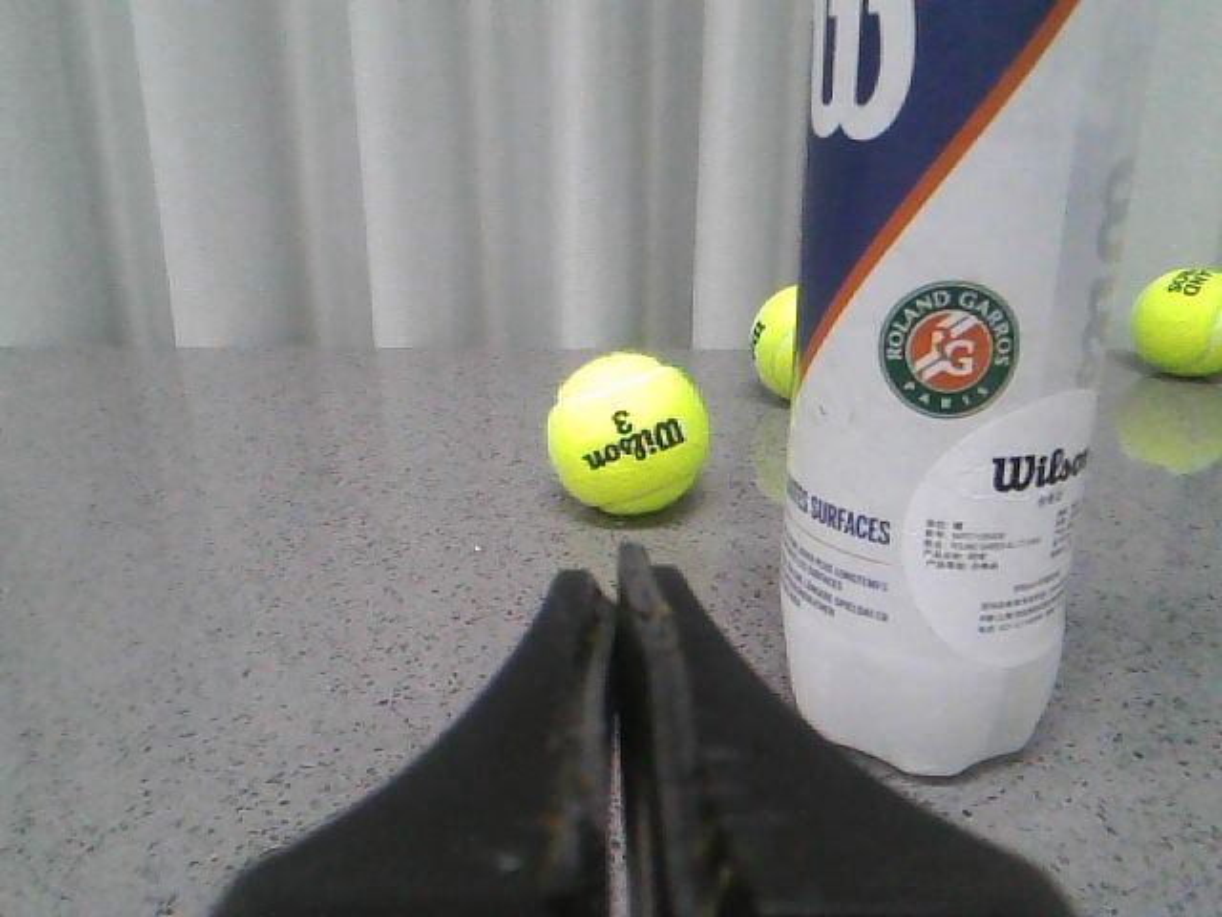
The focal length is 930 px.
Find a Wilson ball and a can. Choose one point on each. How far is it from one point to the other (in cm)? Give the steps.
Wilson ball: pixel (774, 325), depth ≈ 52.3 cm
Can: pixel (969, 163), depth ≈ 19.2 cm
Offset in the image plane ≈ 1.8 cm
Depth offset = 52.3 − 19.2 = 33.1 cm
Distance = √(offset in the image plane² + depth offset²) = √(1.8² + 33.1²) = 33.1 cm
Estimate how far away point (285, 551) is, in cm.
36.9
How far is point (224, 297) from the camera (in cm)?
66.5
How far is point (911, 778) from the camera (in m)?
0.24
